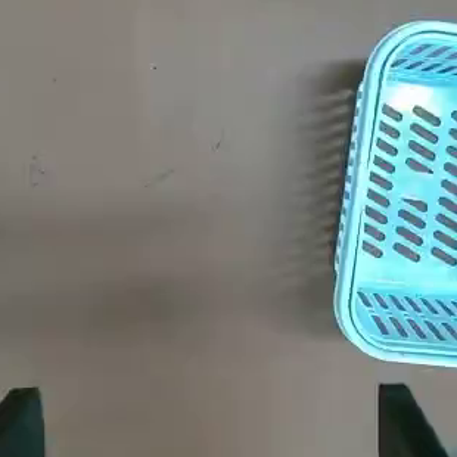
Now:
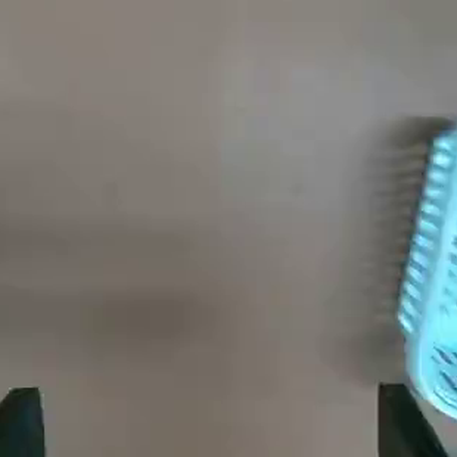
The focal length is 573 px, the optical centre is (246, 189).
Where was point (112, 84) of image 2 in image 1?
[20, 54]
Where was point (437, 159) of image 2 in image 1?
[357, 103]
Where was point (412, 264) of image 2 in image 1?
[343, 212]
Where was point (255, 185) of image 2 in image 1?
[179, 145]
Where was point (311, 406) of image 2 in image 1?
[256, 361]
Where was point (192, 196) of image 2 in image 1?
[115, 163]
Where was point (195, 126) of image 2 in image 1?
[111, 90]
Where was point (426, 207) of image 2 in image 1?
[353, 152]
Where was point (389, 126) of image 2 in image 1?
[310, 73]
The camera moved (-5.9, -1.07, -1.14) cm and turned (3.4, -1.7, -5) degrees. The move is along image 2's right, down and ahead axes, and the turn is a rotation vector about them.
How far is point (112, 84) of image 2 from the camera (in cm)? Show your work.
In image 1: (20, 54)
Lens distortion: small
Without the rotation = (20, 54) rotated by (-3.4, 1.7, 5) degrees = (53, 73)
Shift in x = 53 − 112 = -59 px
Pixels from centre = 53 − 246 = -193 px
Depth = (focal length × move right − pixels from centre × move ahead) ÷ shift = (573 × (-5.9) − (-193) × (-1.14)) ÷ (-59) = (-3380.7 − 220.02) ÷ (-59) = -3600.72 ÷ (-59) = 61.0 cm
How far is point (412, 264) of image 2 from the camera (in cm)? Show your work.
In image 1: (343, 212)
Lens distortion: small
Without the rotation = (343, 212) rotated by (-3.4, 1.7, 5) degrees = (357, 256)
Shift in x = 357 − 412 = -55 px
Pixels from centre = 357 − 246 = 111 px
Depth = (focal length × move right − pixels from centre × move ahead) ÷ shift = (573 × (-5.9) − 111 × (-1.14)) ÷ (-55) = (-3380.7 − (-126.54)) ÷ (-55) = -3254.16 ÷ (-55) = 59.2 cm
